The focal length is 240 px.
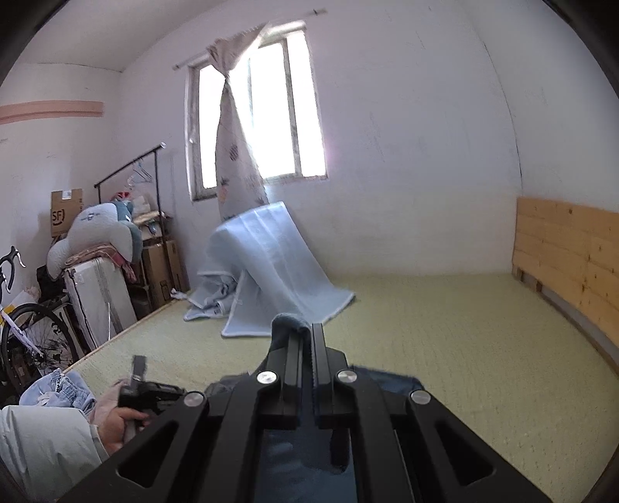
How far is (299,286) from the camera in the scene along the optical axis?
3.309 feet

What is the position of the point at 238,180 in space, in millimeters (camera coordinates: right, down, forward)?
(-371, -485, 1222)

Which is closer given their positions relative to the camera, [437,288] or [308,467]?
[308,467]

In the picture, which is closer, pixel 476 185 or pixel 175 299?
pixel 476 185

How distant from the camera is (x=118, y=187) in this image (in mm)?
1491

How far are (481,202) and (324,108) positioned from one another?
3.232 ft

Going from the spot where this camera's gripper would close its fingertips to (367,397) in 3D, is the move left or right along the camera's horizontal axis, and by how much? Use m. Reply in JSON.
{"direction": "right", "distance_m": 0.020}

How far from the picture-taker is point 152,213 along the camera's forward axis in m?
1.347

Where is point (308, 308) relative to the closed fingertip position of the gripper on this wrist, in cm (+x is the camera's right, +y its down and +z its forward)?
(1.2, 12.1, 78.8)

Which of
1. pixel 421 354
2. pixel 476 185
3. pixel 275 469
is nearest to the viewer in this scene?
pixel 275 469

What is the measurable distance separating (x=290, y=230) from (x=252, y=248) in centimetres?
22.6

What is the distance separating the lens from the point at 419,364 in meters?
0.556

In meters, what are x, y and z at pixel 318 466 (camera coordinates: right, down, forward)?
(0.022, 0.346, 0.308)

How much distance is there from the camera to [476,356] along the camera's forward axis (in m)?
0.521

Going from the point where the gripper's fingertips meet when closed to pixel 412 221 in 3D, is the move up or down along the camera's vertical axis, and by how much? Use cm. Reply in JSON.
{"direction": "up", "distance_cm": 27.7}

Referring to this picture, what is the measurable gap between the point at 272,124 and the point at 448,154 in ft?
3.369

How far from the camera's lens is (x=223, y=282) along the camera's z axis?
1.080 metres

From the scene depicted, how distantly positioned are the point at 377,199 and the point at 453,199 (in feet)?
1.369

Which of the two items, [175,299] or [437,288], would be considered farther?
[175,299]

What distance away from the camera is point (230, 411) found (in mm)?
62

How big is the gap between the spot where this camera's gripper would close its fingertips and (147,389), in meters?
0.366

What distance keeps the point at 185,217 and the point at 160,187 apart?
1.202 feet

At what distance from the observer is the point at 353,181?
3.788 feet

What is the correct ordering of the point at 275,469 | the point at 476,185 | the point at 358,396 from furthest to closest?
the point at 476,185 → the point at 275,469 → the point at 358,396

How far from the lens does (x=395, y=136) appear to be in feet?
3.354

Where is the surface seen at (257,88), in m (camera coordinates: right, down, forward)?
(-0.312, -1.161, 1.190)

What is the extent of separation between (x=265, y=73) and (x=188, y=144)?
2.362 ft
